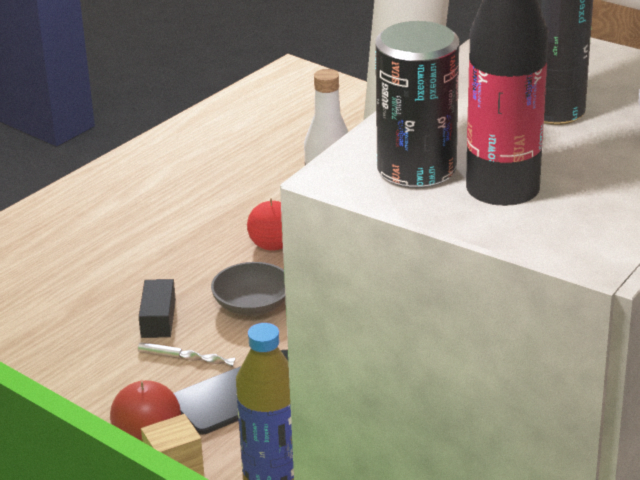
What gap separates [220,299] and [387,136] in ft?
2.095

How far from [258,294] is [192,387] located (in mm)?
195

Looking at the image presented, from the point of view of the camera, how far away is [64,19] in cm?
362.5

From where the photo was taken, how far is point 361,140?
1.377m

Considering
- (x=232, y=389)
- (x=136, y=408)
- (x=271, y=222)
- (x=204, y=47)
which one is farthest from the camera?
(x=204, y=47)

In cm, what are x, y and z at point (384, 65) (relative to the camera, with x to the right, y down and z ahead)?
(5.0, -13.6, 125.8)

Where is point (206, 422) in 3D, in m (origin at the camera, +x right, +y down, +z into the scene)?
(-0.122, 0.196, 1.729)

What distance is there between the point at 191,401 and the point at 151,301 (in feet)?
0.557

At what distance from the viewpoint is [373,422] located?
138.6 cm

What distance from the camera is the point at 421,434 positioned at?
1.359 meters

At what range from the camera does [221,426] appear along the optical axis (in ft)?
5.676

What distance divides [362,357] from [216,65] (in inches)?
109.87

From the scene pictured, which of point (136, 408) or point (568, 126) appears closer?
point (568, 126)

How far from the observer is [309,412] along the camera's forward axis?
4.685 ft

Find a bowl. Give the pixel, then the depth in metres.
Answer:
(249, 288), 1.946 metres

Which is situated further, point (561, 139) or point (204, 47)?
point (204, 47)

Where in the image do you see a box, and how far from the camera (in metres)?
[157,308], 1.869 metres

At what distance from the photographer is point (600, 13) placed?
10.033 feet

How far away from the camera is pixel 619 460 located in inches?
49.56
